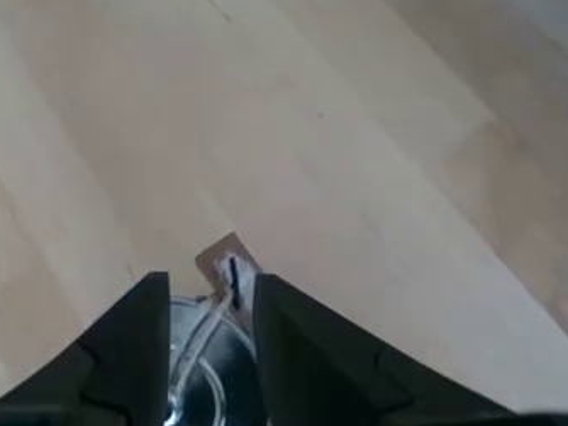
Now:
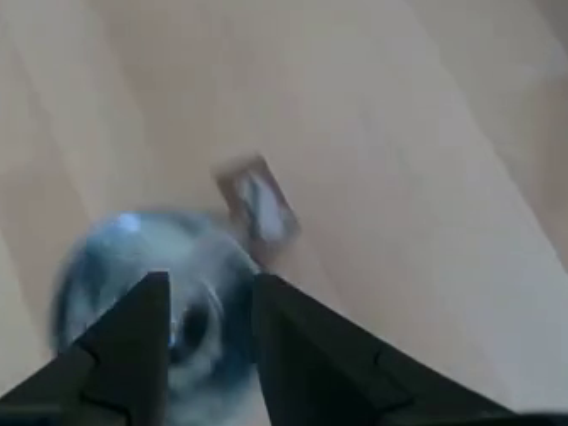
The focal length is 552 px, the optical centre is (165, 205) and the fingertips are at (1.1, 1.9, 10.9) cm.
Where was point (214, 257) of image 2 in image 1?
[207, 333]
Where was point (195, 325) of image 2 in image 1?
[197, 405]
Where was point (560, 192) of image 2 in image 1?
[508, 225]
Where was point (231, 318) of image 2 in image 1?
[231, 389]
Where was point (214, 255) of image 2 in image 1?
[208, 331]
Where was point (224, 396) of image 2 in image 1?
out of view
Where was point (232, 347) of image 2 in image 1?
[237, 418]
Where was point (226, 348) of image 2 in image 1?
[230, 420]
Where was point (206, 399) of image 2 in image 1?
out of view
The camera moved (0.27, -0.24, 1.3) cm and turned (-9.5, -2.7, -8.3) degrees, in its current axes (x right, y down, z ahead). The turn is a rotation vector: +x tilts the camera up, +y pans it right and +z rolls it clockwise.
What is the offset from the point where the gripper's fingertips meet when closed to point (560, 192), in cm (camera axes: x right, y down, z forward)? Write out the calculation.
In image 1: (508, 225)
Lens distortion: small, but there's too little parallax to triangulate reliably
Depth by eye ~ 24.2 cm
Right of the camera ~ 17.5 cm
Down from the camera ~ -0.6 cm
Offset = (right, down, depth) - fingertips = (17.5, -0.6, 24.2) - (1.1, 1.9, 10.9) = (16.4, -2.5, 13.3) cm
Between the fingers? no
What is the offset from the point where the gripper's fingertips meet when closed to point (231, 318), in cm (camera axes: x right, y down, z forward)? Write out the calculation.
In image 1: (231, 389)
Lens distortion: small, but there's too little parallax to triangulate reliably
Depth by eye ~ 17.7 cm
Right of the camera = (x - centre x) * depth / focal length = (231 - 165) * 17.7 / 552 = 2.1 cm
Down from the camera = (y - centre y) * depth / focal length = (318 - 205) * 17.7 / 552 = 3.6 cm
Offset = (right, down, depth) - fingertips = (2.1, 3.6, 17.7) - (1.1, 1.9, 10.9) = (1.0, 1.7, 6.8) cm
Between the fingers? no
